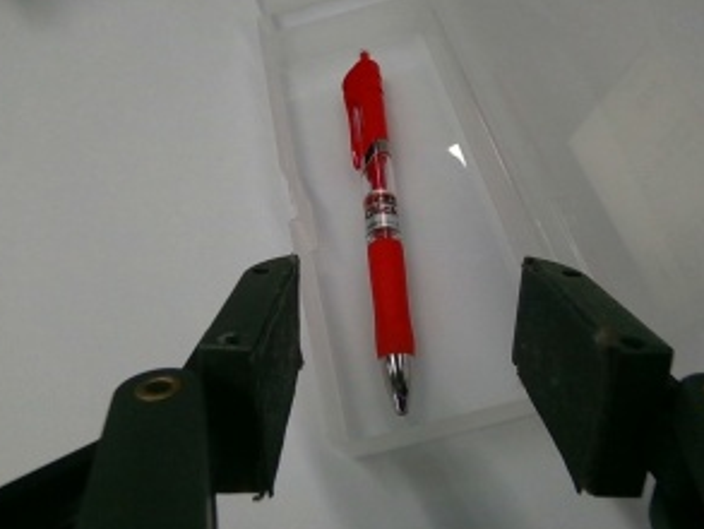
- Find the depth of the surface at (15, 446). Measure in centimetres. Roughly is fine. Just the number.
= 17
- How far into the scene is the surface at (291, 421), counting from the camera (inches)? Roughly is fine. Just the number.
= 6
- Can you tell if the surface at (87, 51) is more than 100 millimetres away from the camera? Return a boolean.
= True
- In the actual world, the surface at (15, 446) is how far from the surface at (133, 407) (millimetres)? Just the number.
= 142
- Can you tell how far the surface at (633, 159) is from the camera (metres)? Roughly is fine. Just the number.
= 0.13
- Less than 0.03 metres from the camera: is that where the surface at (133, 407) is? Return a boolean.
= False
